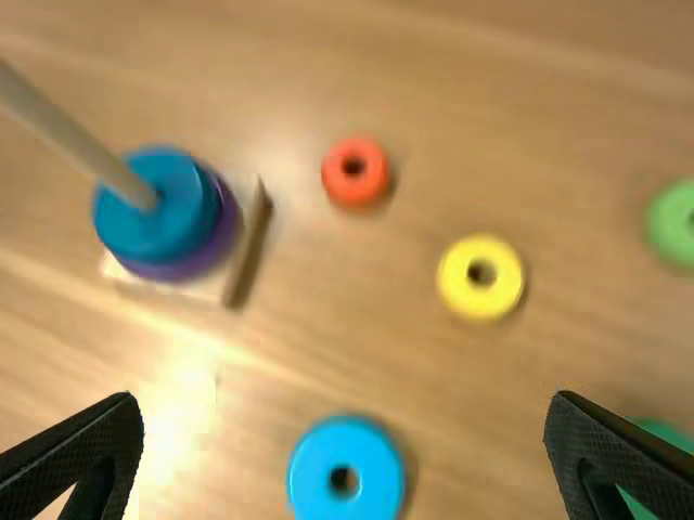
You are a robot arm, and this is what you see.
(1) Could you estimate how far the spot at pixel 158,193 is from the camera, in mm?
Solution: 225
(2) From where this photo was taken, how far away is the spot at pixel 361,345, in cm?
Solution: 25.2
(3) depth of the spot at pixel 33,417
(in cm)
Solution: 25.9
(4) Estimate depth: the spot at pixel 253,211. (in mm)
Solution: 266
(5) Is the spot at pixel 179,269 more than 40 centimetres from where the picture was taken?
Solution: No
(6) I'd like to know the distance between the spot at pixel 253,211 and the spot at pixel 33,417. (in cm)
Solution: 18.8
